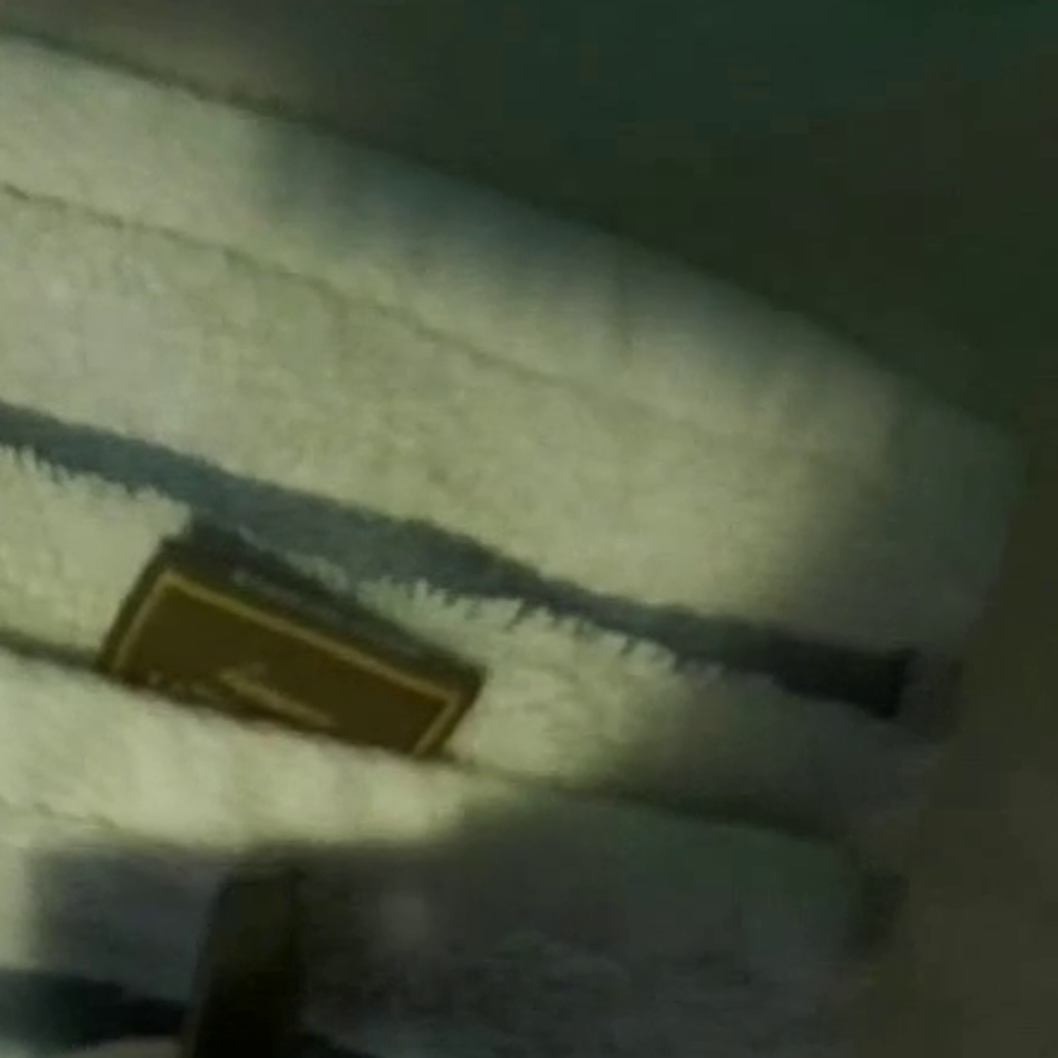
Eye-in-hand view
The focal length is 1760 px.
> the brown label near (233, 637), width
0.5 inches
> Need to know how long the brown label near (233, 637) is before moving on.
1.3 inches
> How far away does the brown label near (233, 637) sit from the point where this was shot?
6.2 inches
